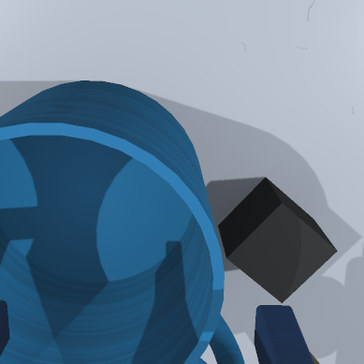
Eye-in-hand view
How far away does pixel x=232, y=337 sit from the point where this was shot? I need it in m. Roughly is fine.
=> ~0.19 meters
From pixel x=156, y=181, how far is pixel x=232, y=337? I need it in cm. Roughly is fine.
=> ~7 centimeters
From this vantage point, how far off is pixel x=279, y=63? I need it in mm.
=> ~190 millimeters
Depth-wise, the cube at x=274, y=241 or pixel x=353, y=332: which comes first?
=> The cube at x=274, y=241
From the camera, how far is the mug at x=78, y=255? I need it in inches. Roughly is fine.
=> ~8 inches
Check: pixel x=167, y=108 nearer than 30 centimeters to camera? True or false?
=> True
